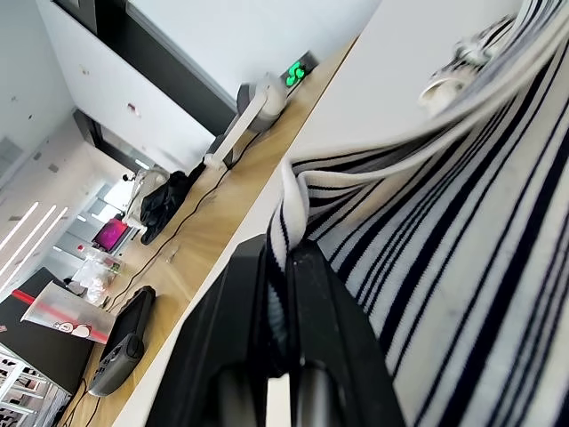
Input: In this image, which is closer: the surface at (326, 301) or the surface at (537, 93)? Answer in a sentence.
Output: That's the surface at (326, 301).
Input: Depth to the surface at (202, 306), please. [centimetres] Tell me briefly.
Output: 6.5 cm from the camera.
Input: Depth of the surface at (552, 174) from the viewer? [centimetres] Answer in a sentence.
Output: Its depth is about 13.4 cm.
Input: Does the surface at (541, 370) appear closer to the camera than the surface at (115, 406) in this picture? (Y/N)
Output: Y
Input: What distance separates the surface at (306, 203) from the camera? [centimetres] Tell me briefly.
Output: Depth: 8.4 cm.
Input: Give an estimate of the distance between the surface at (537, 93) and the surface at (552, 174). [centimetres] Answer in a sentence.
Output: My estimate is 6.7 cm.
